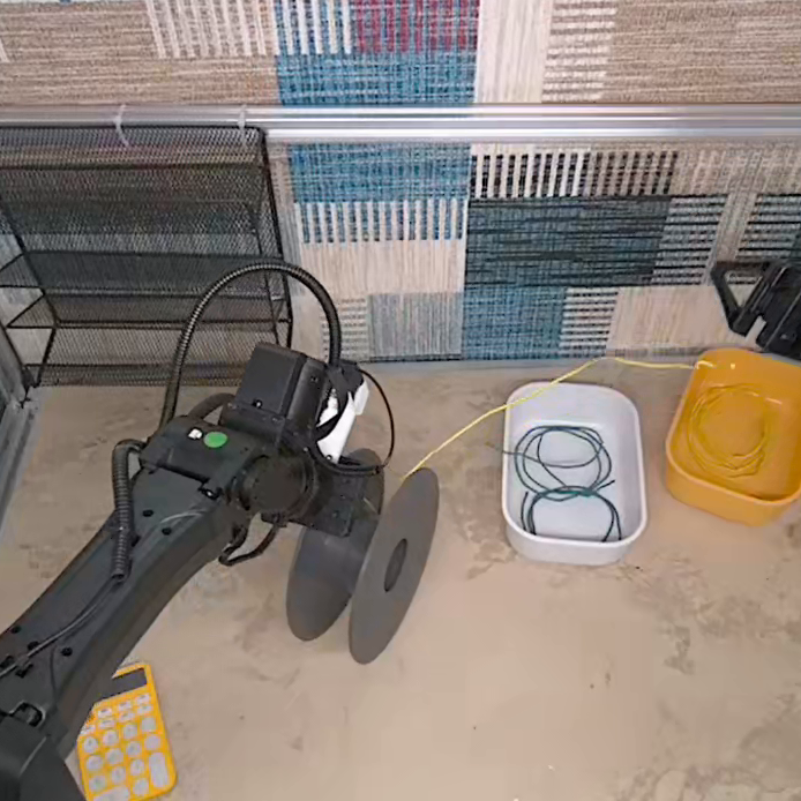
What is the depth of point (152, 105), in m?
0.96
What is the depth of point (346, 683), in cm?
93.8
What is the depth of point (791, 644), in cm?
96.9
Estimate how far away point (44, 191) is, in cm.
104.9
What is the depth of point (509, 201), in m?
1.09
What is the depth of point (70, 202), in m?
1.06
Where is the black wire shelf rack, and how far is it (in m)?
(105, 256), 1.123 m
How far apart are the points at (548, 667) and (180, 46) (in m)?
0.77
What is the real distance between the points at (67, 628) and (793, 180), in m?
0.99
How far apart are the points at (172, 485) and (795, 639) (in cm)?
73.9
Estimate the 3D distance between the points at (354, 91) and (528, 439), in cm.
47.0
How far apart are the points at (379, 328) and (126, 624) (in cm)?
78.6
